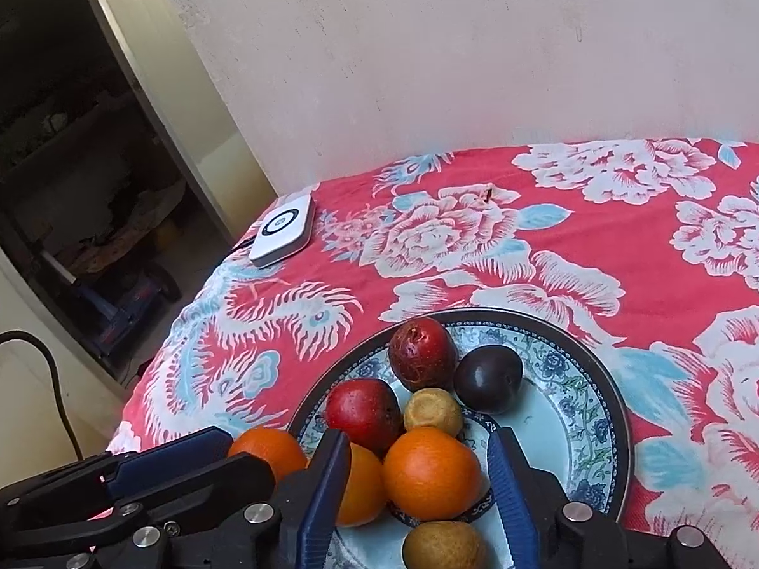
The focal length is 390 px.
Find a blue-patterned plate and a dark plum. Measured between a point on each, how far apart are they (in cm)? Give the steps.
Blue-patterned plate: pixel (597, 411), depth ≈ 13.7 cm
Dark plum: pixel (487, 380), depth ≈ 14.9 cm
Offset in the image plane ≈ 4.4 cm
Depth offset = 14.9 − 13.7 = 1.2 cm
Distance = √(offset in the image plane² + depth offset²) = √(4.4² + 1.2²) = 4.6 cm
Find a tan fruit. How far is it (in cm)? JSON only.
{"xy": [444, 554], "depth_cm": 10.7}
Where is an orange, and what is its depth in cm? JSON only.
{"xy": [433, 474], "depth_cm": 11.9}
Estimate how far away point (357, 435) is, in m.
0.149
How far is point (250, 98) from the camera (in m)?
0.341
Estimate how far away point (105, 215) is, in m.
2.336
